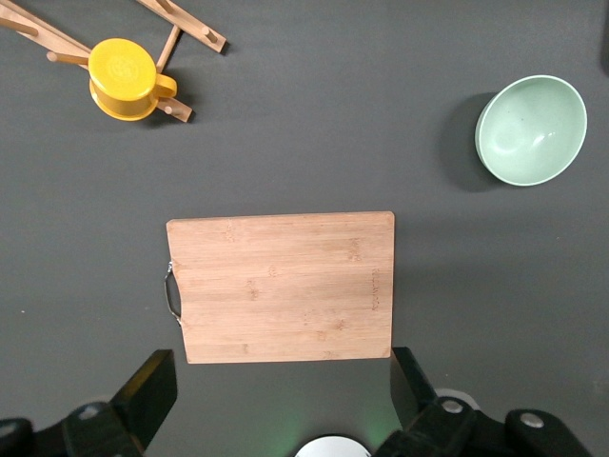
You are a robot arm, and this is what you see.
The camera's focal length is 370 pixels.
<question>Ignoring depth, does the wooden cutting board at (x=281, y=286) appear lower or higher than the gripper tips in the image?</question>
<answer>higher</answer>
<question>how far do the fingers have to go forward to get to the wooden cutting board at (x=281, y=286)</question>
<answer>roughly 16 in</answer>
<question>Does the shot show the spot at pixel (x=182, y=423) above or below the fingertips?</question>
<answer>below</answer>
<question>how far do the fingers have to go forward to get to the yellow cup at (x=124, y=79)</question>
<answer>roughly 10 in</answer>
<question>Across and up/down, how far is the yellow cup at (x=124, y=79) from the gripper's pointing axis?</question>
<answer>left: 7 in; up: 8 in</answer>
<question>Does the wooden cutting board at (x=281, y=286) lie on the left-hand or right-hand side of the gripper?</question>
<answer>left</answer>
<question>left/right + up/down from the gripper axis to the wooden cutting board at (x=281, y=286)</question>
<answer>left: 1 in; down: 2 in</answer>
